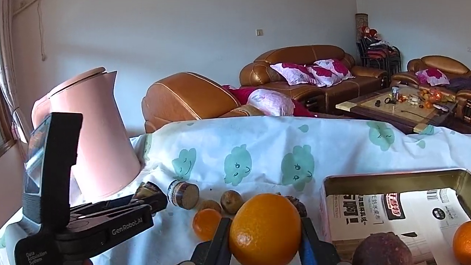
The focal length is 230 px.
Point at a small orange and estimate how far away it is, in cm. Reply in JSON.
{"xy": [265, 228], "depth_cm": 9.9}
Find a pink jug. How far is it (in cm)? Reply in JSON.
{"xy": [107, 165], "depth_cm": 32.0}
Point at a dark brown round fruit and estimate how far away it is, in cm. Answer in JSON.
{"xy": [384, 256], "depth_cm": 13.4}
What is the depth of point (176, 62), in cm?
207.3
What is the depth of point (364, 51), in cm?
340.5
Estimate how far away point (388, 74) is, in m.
3.155
